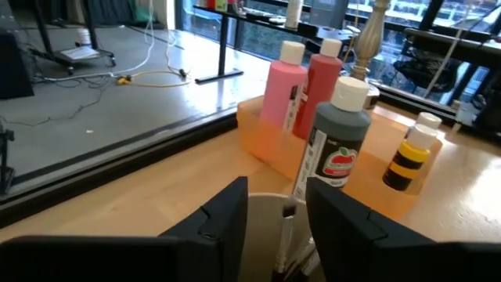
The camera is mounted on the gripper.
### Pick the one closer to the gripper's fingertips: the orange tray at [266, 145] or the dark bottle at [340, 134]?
The dark bottle

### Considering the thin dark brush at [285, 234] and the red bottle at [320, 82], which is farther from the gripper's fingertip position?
The red bottle

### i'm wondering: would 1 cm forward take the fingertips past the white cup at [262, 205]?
No

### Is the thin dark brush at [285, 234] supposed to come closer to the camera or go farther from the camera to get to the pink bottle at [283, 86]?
Farther

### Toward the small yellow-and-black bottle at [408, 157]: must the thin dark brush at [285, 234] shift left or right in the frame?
Right

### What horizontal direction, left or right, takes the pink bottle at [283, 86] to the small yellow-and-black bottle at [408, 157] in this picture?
Right

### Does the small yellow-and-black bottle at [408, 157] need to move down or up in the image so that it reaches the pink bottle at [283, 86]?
Up

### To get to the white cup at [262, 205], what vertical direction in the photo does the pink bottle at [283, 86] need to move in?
Down

